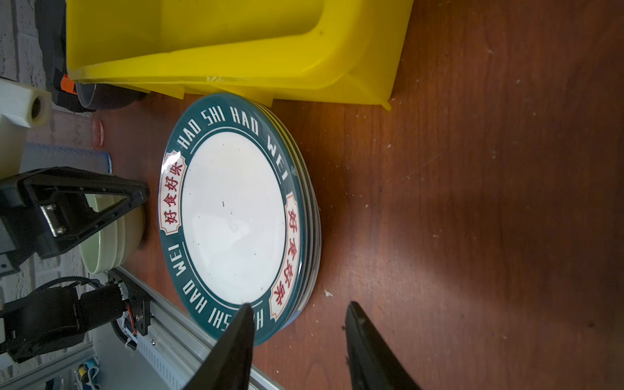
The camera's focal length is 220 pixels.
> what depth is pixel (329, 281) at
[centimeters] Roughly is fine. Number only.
18
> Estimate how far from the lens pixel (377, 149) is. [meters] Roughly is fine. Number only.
0.15
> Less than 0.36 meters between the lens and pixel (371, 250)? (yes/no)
yes
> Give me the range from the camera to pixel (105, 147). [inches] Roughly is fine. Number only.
20
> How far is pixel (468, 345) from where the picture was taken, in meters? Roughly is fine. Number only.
0.13
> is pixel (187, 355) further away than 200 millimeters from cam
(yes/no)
yes
